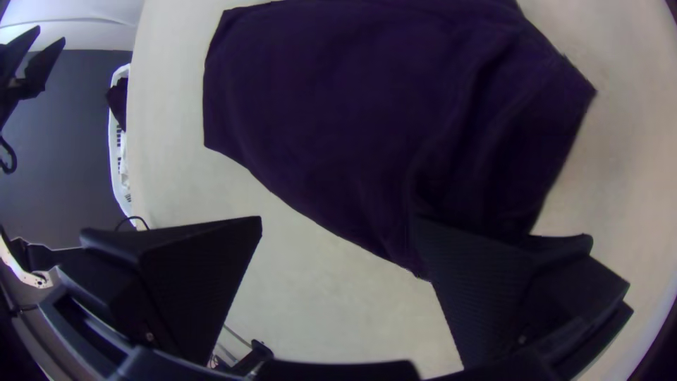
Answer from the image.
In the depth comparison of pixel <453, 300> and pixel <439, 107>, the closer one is pixel <453, 300>.
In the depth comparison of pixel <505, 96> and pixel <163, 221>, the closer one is pixel <505, 96>.
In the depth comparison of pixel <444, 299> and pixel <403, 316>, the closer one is pixel <444, 299>.
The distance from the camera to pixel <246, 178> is 26 cm.
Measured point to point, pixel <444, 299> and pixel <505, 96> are 10 cm apart.
